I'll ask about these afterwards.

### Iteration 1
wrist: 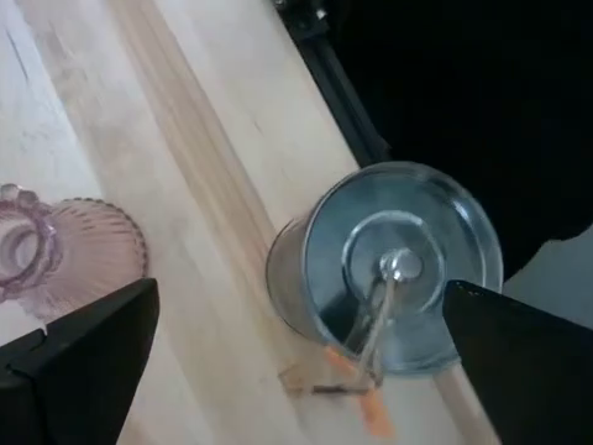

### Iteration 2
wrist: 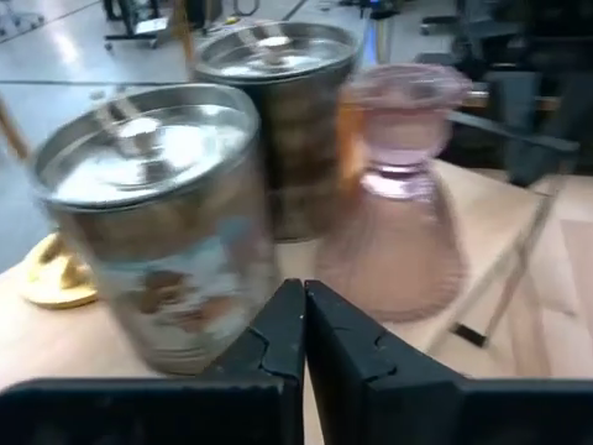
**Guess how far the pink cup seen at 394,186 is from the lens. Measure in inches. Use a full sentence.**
The range from the camera to the pink cup seen at 394,186 is 6 inches.

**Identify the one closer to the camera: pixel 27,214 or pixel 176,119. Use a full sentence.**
When pixel 27,214 and pixel 176,119 are compared by distance to the camera, the closer is pixel 176,119.

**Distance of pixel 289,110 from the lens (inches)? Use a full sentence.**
The picture puts pixel 289,110 at a depth of 7 inches.

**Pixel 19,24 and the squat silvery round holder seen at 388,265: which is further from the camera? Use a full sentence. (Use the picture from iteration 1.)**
Of pixel 19,24 and the squat silvery round holder seen at 388,265, the one farther from the camera is pixel 19,24.

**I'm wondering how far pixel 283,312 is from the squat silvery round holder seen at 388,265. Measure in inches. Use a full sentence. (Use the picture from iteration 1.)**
The squat silvery round holder seen at 388,265 and pixel 283,312 sit about 3 inches from each other.

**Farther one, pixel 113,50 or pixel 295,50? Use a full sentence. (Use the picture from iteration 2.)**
Between pixel 113,50 and pixel 295,50, the more distant from the lens is pixel 113,50.

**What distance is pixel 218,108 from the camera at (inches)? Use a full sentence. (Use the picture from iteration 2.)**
Pixel 218,108 sits 6 inches from the camera.

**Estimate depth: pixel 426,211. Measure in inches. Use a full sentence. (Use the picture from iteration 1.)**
Relative to the camera, pixel 426,211 sits at a depth of 6 inches.

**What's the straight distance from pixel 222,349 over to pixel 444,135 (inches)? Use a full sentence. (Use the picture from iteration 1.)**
distance from pixel 222,349 to pixel 444,135 is roughly 8 inches

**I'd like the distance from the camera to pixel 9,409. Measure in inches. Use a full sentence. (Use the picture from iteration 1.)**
By my estimate, pixel 9,409 is 2 inches from the camera.

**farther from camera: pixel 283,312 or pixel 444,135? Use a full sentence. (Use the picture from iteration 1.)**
Of the pair pixel 283,312 and pixel 444,135, the one farther out is pixel 444,135.

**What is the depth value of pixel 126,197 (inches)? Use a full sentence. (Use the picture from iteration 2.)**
The z-distance from the camera to pixel 126,197 is 4 inches.

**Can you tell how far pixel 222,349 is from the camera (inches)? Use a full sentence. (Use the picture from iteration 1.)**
Pixel 222,349 has a depth from the camera of 8 inches.

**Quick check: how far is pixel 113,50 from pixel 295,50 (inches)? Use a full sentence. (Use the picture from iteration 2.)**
A string stretched from pixel 113,50 to pixel 295,50 would measure 162 inches.

